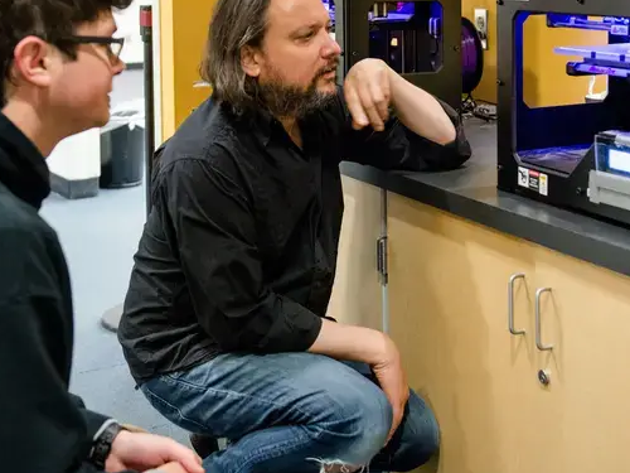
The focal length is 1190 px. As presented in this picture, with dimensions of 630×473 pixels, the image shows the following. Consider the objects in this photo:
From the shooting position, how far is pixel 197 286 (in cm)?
212

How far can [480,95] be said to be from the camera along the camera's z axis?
3249 millimetres

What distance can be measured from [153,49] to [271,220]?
6.05 ft

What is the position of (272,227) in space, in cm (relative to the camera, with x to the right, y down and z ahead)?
(-8, -2, 218)

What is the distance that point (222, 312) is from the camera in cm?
210

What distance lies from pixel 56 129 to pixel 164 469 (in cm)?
42

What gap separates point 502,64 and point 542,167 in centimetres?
22

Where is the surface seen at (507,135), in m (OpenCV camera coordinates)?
(0.35, -0.18, 2.13)

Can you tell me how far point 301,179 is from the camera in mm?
2204

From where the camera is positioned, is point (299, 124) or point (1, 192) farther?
point (299, 124)

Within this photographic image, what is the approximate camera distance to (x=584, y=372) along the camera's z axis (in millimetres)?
1898

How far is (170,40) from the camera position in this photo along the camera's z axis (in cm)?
377

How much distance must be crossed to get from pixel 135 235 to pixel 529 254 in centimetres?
346

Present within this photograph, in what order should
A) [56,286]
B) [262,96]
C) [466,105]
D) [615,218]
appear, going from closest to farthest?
[56,286], [615,218], [262,96], [466,105]

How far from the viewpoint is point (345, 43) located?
2614 mm

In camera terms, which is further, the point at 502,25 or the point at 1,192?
the point at 502,25

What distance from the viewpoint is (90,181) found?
603cm

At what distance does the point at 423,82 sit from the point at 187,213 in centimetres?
78

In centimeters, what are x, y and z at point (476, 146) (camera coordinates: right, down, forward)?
(36, -20, 263)

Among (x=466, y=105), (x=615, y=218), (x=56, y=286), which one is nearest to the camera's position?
(x=56, y=286)

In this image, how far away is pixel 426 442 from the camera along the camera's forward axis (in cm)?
232

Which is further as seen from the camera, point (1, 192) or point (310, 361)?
point (310, 361)

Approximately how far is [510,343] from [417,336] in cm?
34
